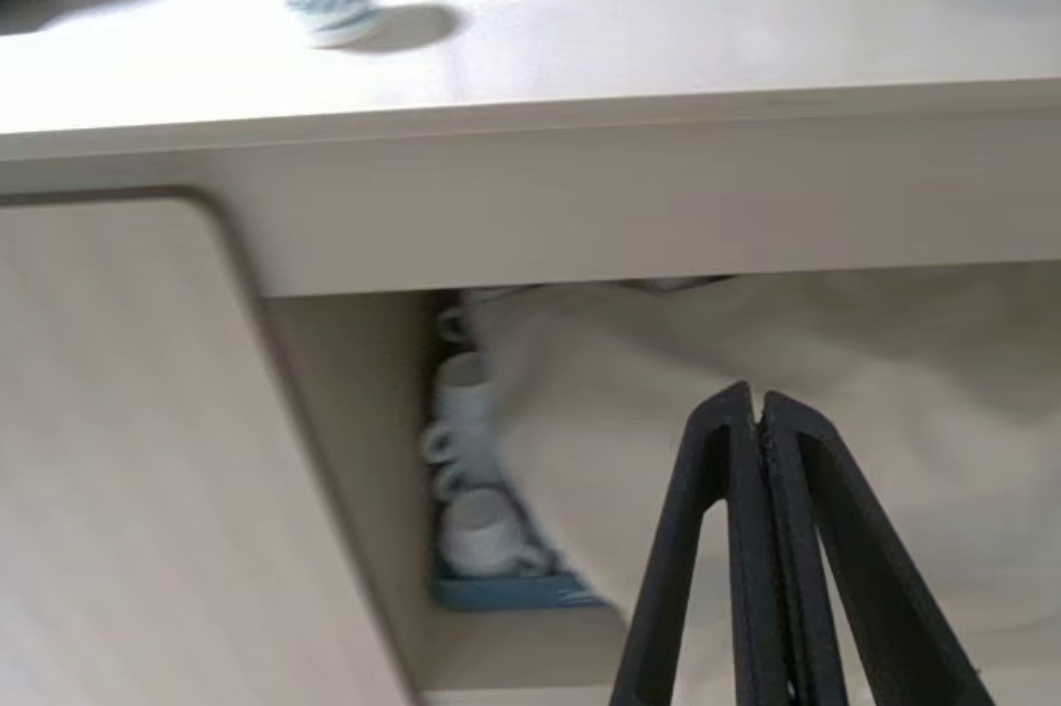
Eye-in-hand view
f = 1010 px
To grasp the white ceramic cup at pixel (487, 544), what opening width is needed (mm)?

80 millimeters

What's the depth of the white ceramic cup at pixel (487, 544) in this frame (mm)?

847 millimeters

